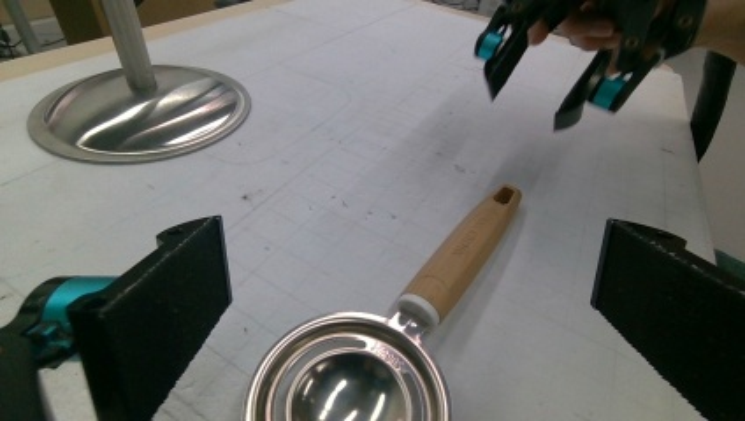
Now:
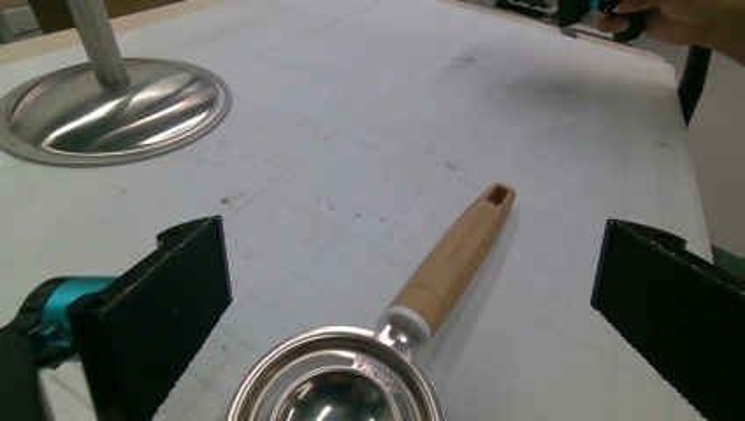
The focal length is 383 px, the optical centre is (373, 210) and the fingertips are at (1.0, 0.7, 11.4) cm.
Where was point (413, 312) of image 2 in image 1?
[423, 300]
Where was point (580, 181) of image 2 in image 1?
[585, 184]
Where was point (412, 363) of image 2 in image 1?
[420, 347]
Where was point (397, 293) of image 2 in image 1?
[408, 283]
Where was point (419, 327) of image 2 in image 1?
[428, 313]
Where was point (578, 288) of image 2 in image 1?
[581, 284]
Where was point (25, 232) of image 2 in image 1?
[63, 222]
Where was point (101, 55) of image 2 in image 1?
[132, 61]
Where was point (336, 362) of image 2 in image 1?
[349, 344]
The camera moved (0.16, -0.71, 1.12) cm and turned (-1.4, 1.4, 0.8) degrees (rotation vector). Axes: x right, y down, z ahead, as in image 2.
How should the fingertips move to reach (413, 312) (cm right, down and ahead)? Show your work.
In image 1: (423, 300)
Lens distortion: small
With the camera's turn undone = (423, 300) rotated by (1.4, -1.4, -0.8) degrees = (414, 289)
Parallax in y = 289 − 312 = -23 px
Pixels from centre = 289 − 210 = 79 px
Depth = (focal length × move down − pixels from centre × move ahead) / parallax = (383 × (-0.71) − 79 × 1.12) / (-23) = (-271.93 − 88.48) / (-23) = -360.41 / (-23) = 15.7 cm
Right of the camera = (x − centre x) × depth / focal length = (413 − 373) × 15.7 / 383 = 1.6 cm
Down from the camera = (y − centre y) × depth / focal length = (312 − 210) × 15.7 / 383 = 4.2 cm
From the fingertips = (right, down, depth) − fingertips = (1.6, 4.2, 15.7) − (1.0, 0.7, 11.4) = (0.6, 3.5, 4.3) cm
Between the fingers? no
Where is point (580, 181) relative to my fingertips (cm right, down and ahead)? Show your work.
In image 1: (585, 184)
Lens distortion: small
With the camera's turn undone = (585, 184) rotated by (1.4, -1.4, -0.8) degrees = (573, 172)
Parallax in y = 172 − 181 = -9 px, too small to triangulate
Depth by eye ≈ 26.7 cm
Right of the camera ≈ 14.6 cm
Down from the camera ≈ -2.1 cm
From the fingertips = (right, down, depth) − fingertips = (14.6, -2.1, 26.7) − (1.0, 0.7, 11.4) = (13.6, -2.8, 15.3) cm
Between the fingers? no
